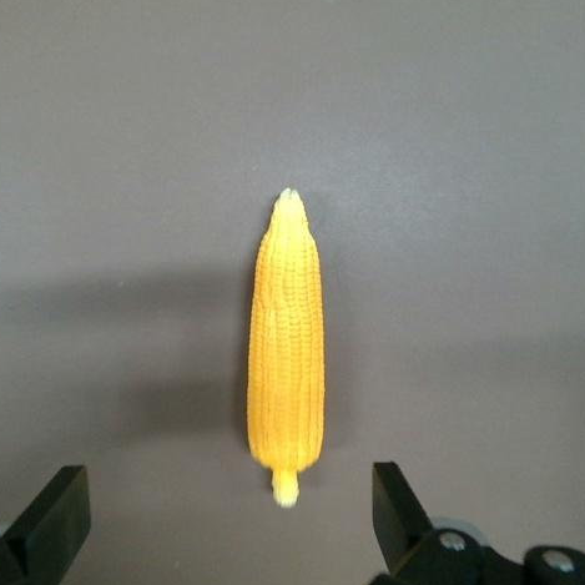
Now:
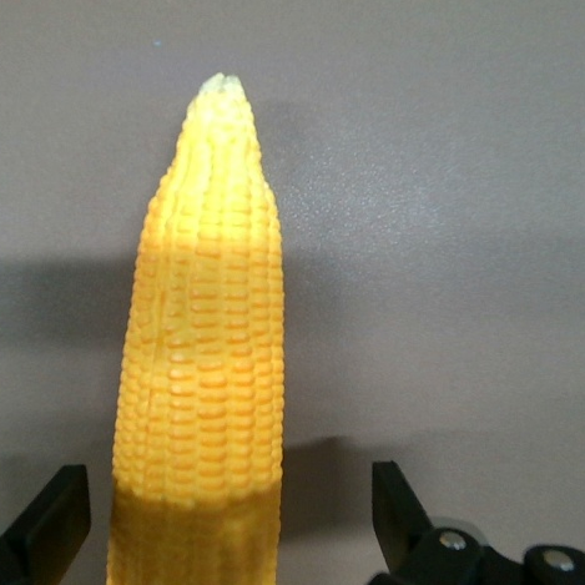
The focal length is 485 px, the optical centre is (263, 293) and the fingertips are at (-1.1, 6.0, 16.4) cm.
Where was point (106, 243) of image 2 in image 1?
[233, 265]
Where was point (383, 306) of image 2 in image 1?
[370, 287]
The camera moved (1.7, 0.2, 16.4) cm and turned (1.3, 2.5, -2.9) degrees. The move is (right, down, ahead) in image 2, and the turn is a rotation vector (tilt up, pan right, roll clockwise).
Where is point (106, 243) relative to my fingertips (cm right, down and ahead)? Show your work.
Match in image 1: (233, 265)
Lens distortion: small
Corrected for the turn = (233, 265) rotated by (-1.3, -2.5, 2.9) degrees = (213, 274)
Shift in x = 213 - 106 = 107 px
Pixels from centre = 213 - 263 = -50 px
Depth = (focal length * move right - pixels from centre * move ahead) / shift = (485 * 1.7 - (-50) * 16.4) / 107 = (824.5 - (-820)) / 107 = 1644.5 / 107 = 15.4 cm
Right of the camera = (x - centre x) * depth / focal length = (106 - 263) * 15.4 / 485 = -5.0 cm
Down from the camera = (y - centre y) * depth / focal length = (243 - 293) * 15.4 / 485 = -1.6 cm
Offset = (right, down, depth) - fingertips = (-5.0, -1.6, 15.4) - (-1.1, 6.0, 16.4) = (-3.9, -7.6, -1.0) cm
Between the fingers? no
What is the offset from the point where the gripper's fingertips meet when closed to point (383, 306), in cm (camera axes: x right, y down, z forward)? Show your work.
Match in image 1: (370, 287)
Lens distortion: small
Corrected for the turn = (370, 287) rotated by (-1.3, -2.5, 2.9) degrees = (348, 303)
Shift in x = 348 - 383 = -35 px
Pixels from centre = 348 - 263 = 85 px
Depth = (focal length * move right - pixels from centre * move ahead) / shift = (485 * 1.7 - 85 * 16.4) / (-35) = (824.5 - 1394) / (-35) = -569.5 / (-35) = 16.3 cm
Right of the camera = (x - centre x) * depth / focal length = (383 - 263) * 16.3 / 485 = 4.0 cm
Down from the camera = (y - centre y) * depth / focal length = (306 - 293) * 16.3 / 485 = 0.4 cm
Offset = (right, down, depth) - fingertips = (4.0, 0.4, 16.3) - (-1.1, 6.0, 16.4) = (5.1, -5.6, -0.1) cm
Between the fingers? no
